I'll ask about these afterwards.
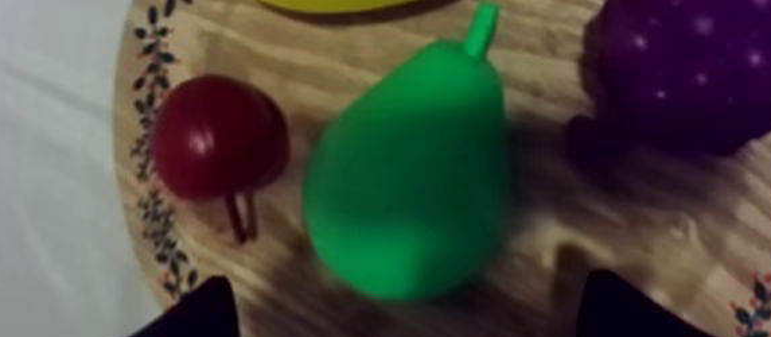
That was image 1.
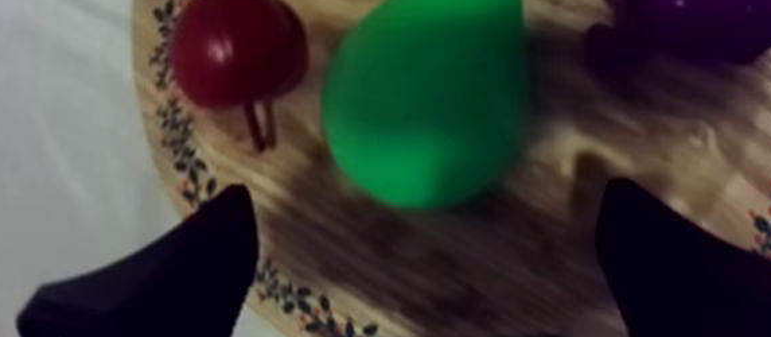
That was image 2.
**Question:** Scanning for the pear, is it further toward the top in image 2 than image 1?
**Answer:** yes

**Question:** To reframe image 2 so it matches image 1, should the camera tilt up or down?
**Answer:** up

